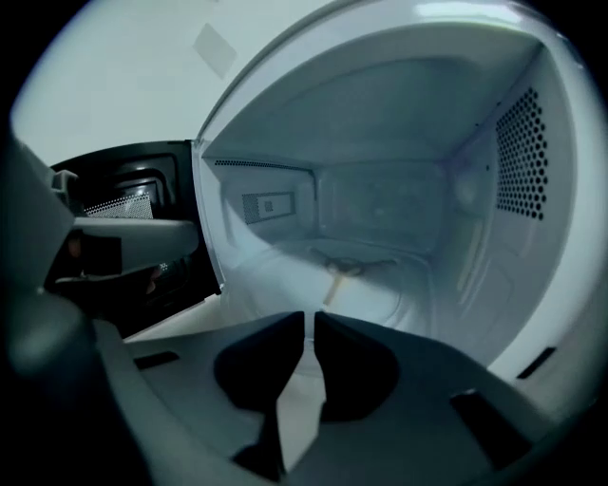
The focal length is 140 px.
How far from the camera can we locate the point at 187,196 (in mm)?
159

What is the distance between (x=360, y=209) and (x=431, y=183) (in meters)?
0.157

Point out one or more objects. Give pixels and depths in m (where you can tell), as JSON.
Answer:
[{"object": "roller hub", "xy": [344, 271], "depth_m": 0.211}, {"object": "clear turntable plate", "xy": [380, 286]}]

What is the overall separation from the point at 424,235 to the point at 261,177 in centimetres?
33.7

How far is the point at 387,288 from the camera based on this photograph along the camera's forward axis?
168mm

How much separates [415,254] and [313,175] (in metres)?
0.296

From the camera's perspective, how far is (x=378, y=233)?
303mm

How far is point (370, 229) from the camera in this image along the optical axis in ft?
1.030

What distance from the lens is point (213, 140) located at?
0.117 m

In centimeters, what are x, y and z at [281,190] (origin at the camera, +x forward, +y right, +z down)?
(30.6, -5.6, -11.6)

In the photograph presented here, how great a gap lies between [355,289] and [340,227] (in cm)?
21.3

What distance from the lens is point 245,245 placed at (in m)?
0.243

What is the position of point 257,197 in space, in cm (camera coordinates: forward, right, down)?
(26.2, -9.4, -8.6)

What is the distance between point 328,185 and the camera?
0.349m

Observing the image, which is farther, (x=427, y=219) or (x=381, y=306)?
(x=427, y=219)

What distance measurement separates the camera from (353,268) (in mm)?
218

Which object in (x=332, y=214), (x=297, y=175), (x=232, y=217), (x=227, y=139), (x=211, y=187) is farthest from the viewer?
(x=332, y=214)

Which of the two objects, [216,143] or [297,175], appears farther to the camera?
[297,175]
